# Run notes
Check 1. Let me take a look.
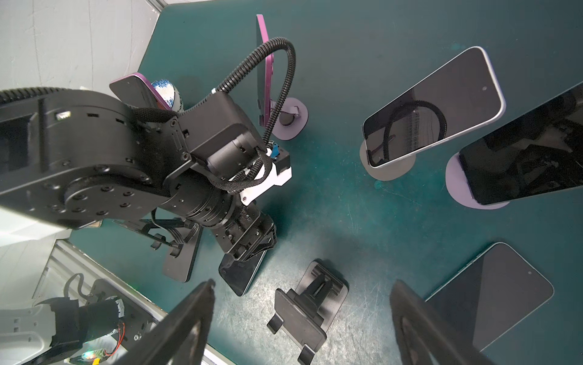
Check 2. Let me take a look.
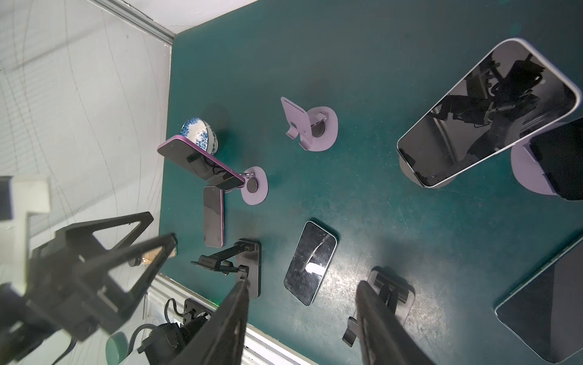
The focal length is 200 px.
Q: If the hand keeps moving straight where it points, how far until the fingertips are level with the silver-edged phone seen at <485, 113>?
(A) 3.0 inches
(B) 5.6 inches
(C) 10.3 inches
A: B
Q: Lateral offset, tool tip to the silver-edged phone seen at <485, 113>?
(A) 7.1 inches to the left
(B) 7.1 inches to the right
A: B
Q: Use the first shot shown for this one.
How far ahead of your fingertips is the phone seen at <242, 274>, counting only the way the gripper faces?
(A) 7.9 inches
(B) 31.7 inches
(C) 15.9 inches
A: A
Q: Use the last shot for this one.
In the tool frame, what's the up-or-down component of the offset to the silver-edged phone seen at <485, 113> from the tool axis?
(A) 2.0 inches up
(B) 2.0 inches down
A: A
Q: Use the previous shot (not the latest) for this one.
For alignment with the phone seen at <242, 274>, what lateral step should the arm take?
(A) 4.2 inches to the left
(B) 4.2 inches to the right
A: A
